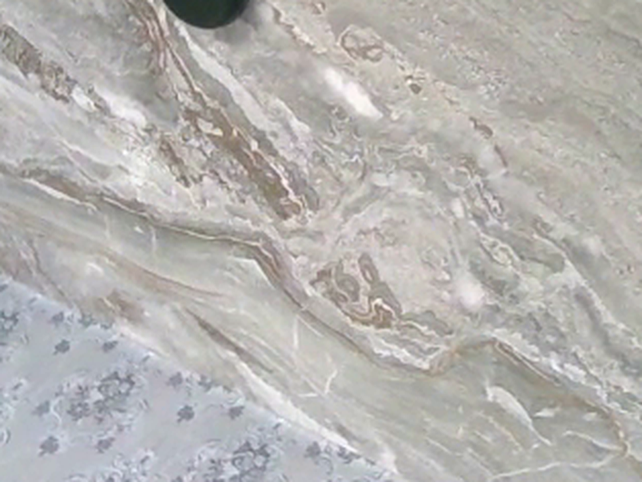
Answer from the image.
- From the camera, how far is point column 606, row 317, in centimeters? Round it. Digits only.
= 35
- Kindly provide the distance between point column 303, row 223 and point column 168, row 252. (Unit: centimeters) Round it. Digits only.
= 12
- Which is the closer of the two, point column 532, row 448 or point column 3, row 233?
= point column 532, row 448
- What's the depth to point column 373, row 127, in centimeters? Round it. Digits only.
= 36
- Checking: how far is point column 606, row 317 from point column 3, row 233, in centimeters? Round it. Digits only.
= 44
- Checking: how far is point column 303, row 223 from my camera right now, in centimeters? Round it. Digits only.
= 43
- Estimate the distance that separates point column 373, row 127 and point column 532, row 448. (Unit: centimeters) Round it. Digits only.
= 19
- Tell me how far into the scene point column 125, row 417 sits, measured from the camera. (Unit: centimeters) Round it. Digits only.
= 57
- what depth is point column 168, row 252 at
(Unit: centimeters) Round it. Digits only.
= 51
